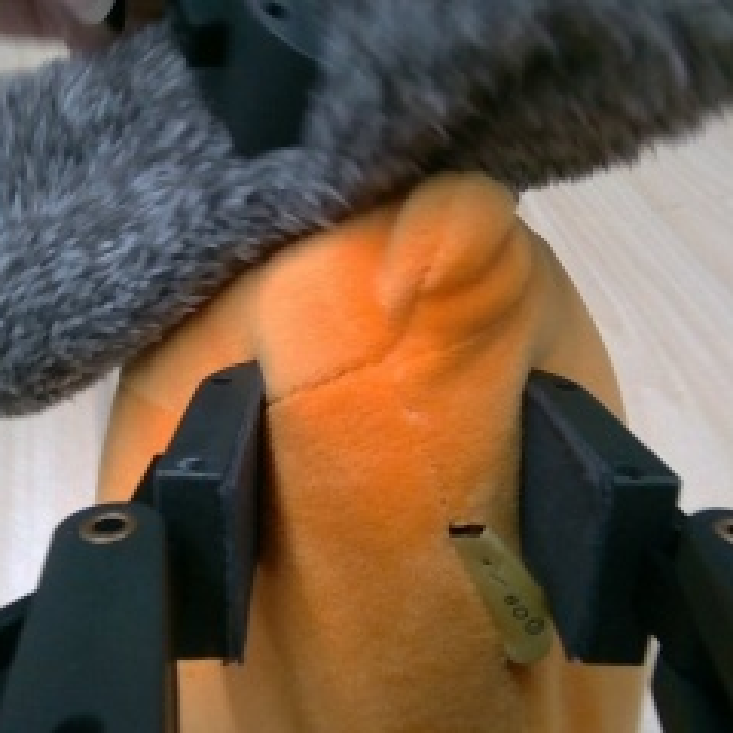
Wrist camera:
Coming at the orange plush toy from the same side as the small tag at 502,600: is that the right or left in the camera image?
A: right
B: left
Answer: A
If the image is rotated 180 degrees, which side of the small tag at 502,600 does the orange plush toy end up on: left or right?
A: left
B: right
Answer: B
A scan reads the image's pixels row by row starting from the bottom. Which does it reach first, the small tag at 502,600 or the orange plush toy?
A: the small tag
B: the orange plush toy
Answer: A
